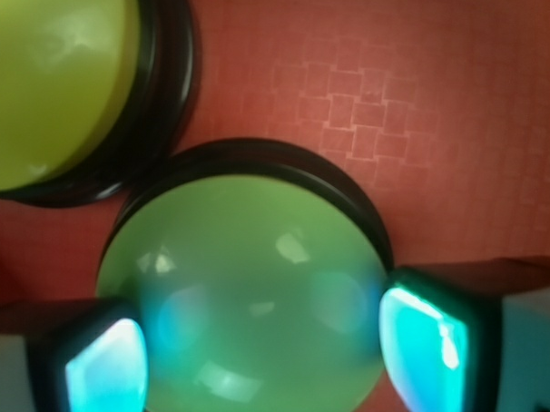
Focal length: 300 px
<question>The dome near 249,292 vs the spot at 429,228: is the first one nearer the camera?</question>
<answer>Yes</answer>
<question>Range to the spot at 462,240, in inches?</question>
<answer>3.9 inches</answer>
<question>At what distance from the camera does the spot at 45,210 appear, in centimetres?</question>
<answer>9.4 centimetres</answer>
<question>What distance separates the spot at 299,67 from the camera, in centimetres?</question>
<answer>8.9 centimetres</answer>
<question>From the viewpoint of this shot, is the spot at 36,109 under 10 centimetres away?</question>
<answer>Yes</answer>
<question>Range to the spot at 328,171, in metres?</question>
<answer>0.079 metres</answer>
